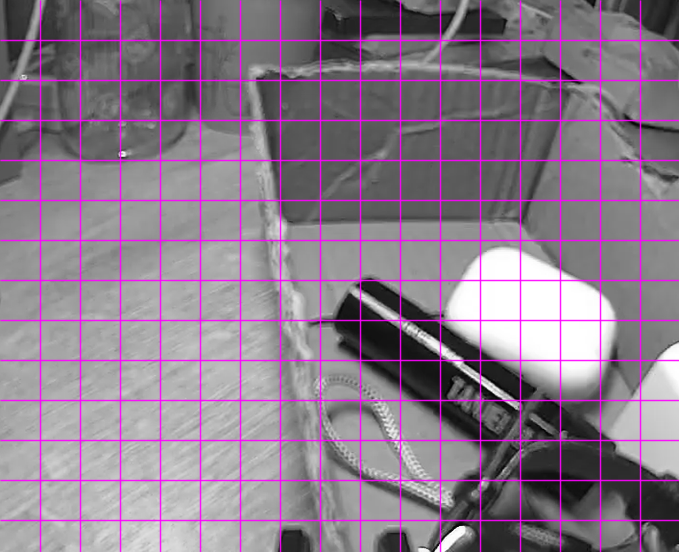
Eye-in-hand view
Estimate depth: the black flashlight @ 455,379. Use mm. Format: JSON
{"result_mm": 153}
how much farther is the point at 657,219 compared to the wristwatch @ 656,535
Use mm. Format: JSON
{"result_mm": 54}
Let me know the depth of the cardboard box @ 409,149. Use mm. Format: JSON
{"result_mm": 217}
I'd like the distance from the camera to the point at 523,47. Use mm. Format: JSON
{"result_mm": 477}
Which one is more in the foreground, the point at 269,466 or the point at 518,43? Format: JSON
{"result": "point at 269,466"}
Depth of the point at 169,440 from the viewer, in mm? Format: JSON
{"result_mm": 145}
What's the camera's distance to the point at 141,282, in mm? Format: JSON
{"result_mm": 193}
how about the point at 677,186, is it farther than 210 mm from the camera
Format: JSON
{"result": false}
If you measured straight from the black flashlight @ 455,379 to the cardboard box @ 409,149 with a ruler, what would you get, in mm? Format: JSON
{"result_mm": 98}
